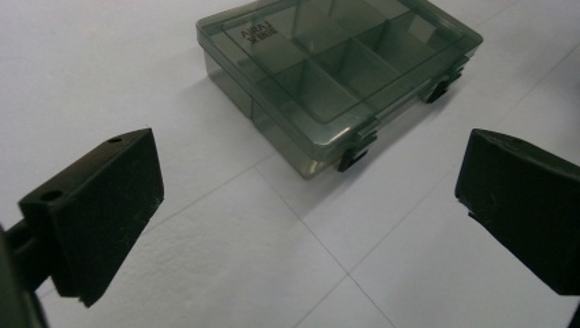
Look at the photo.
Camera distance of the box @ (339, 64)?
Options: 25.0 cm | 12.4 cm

25.0 cm

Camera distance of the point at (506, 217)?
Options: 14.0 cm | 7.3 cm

7.3 cm

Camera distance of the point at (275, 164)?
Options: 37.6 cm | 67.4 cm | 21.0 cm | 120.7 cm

21.0 cm

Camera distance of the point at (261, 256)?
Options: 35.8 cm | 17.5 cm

17.5 cm

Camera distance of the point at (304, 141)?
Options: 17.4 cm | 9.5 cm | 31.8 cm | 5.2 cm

17.4 cm

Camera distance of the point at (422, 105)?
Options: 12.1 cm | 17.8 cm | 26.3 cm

26.3 cm

